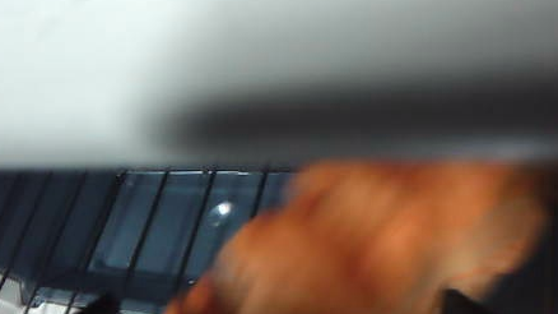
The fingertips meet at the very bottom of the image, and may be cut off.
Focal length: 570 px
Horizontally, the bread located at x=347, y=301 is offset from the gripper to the right.
